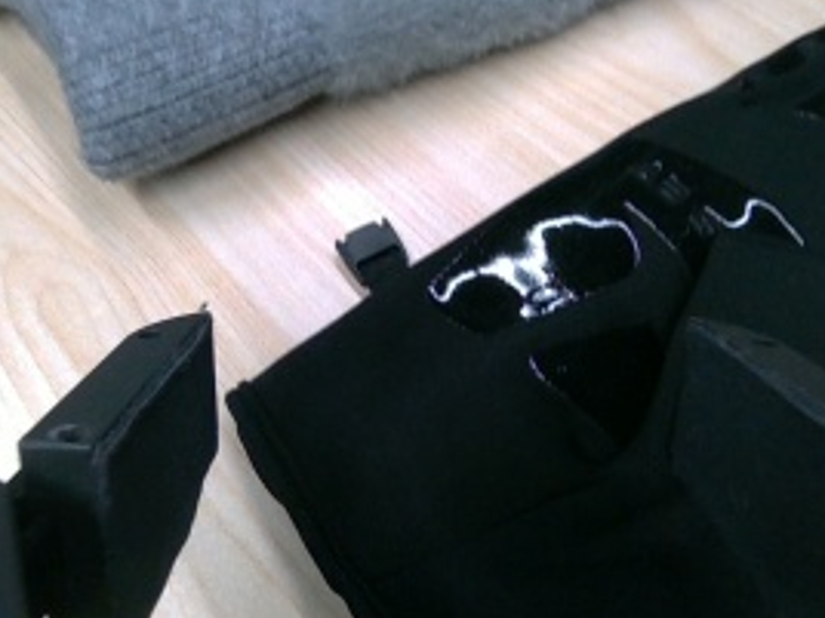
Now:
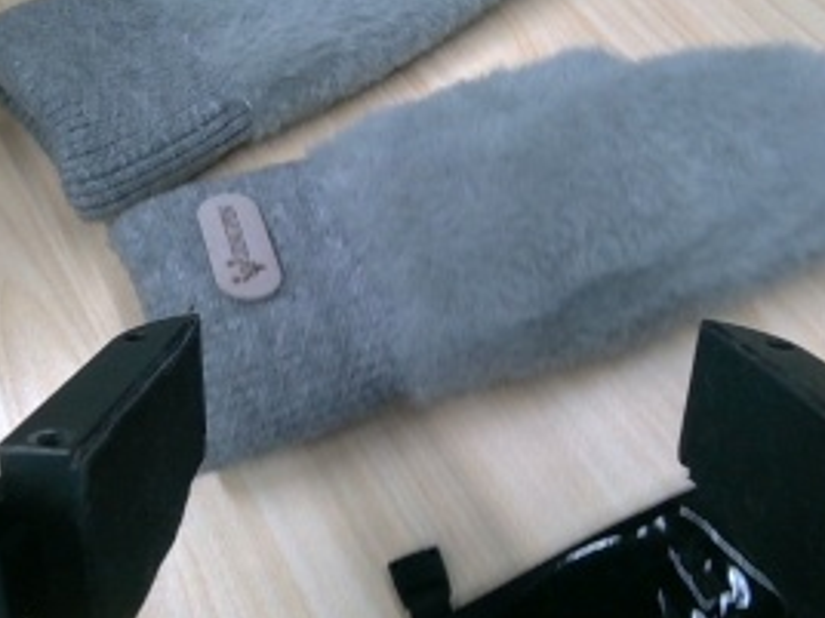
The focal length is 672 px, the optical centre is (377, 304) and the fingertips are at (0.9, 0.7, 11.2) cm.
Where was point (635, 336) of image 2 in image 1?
[554, 6]
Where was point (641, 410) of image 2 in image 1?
[579, 92]
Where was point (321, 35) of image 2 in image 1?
out of view
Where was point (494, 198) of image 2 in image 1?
out of view
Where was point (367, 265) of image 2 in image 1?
out of view
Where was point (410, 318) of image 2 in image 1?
out of view
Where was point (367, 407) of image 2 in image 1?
[287, 78]
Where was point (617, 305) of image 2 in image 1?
out of view
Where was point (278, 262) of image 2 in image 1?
out of view
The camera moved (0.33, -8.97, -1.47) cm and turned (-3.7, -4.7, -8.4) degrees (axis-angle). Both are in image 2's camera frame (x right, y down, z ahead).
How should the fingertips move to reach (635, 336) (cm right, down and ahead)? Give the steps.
In image 1: (554, 6)
Lens distortion: small
Corrected for the turn = (554, 6) rotated by (3.7, 4.7, 8.4) degrees = (669, -22)
Parallax in y = -22 - 336 = -358 px
Pixels from centre = -22 - 304 = -326 px
Depth = (focal length * move down - pixels from centre * move ahead) / parallax = (672 * (-8.97) - (-326) * (-1.47)) / (-358) = (-6027.84 - 479.22) / (-358) = -6507.06 / (-358) = 18.2 cm
Right of the camera = (x - centre x) * depth / focal length = (635 - 377) * 18.2 / 672 = 7.0 cm
Down from the camera = (y - centre y) * depth / focal length = (336 - 304) * 18.2 / 672 = 0.9 cm
From the fingertips = (right, down, depth) - fingertips = (7.0, 0.9, 18.2) - (0.9, 0.7, 11.2) = (6.1, 0.2, 7.0) cm
Would the fingertips close on that exact spot? no
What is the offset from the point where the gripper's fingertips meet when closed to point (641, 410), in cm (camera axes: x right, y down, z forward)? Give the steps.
In image 1: (579, 92)
Lens distortion: small
Corrected for the turn = (579, 92) rotated by (3.7, 4.7, 8.4) degrees = (680, 74)
Parallax in y = 74 - 410 = -336 px
Pixels from centre = 74 - 304 = -230 px
Depth = (focal length * move down - pixels from centre * move ahead) / parallax = (672 * (-8.97) - (-230) * (-1.47)) / (-336) = (-6027.84 - 338.1) / (-336) = -6365.94 / (-336) = 18.9 cm
Right of the camera = (x - centre x) * depth / focal length = (641 - 377) * 18.9 / 672 = 7.4 cm
Down from the camera = (y - centre y) * depth / focal length = (410 - 304) * 18.9 / 672 = 3.0 cm
From the fingertips = (right, down, depth) - fingertips = (7.4, 3.0, 18.9) - (0.9, 0.7, 11.2) = (6.5, 2.3, 7.7) cm
Would the fingertips close on that exact spot? no
